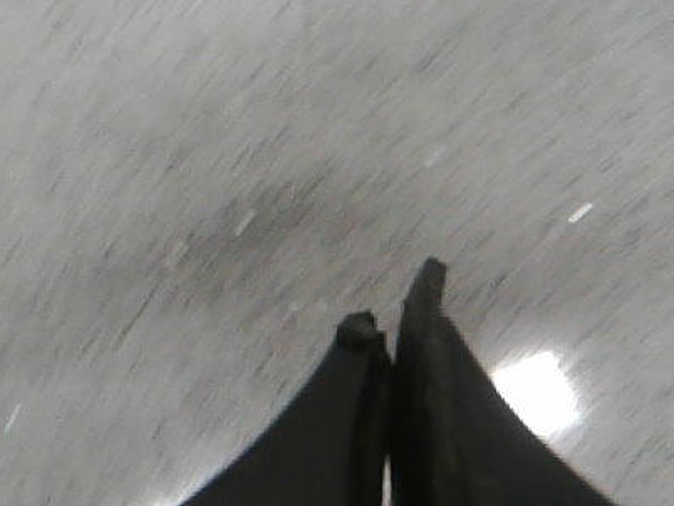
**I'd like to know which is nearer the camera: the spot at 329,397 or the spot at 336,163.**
the spot at 329,397

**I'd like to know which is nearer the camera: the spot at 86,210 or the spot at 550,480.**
the spot at 550,480

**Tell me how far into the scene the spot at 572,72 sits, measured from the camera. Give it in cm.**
28.7cm

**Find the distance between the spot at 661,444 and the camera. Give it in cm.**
27.8cm

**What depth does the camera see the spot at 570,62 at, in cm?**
28.7cm

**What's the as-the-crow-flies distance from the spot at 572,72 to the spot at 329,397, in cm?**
22.4cm

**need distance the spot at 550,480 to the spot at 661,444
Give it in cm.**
22.4cm

